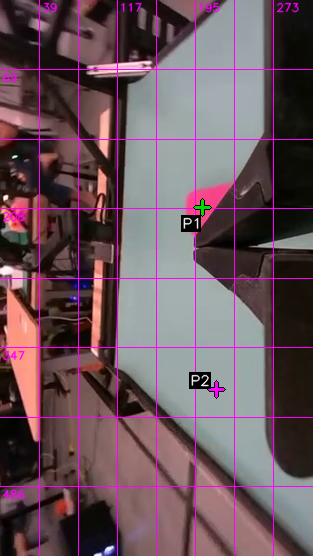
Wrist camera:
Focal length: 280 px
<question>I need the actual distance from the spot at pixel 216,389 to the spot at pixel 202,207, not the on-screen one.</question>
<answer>0.304m</answer>
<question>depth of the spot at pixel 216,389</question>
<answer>0.468m</answer>
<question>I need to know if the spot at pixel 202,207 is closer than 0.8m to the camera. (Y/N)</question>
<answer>Y</answer>
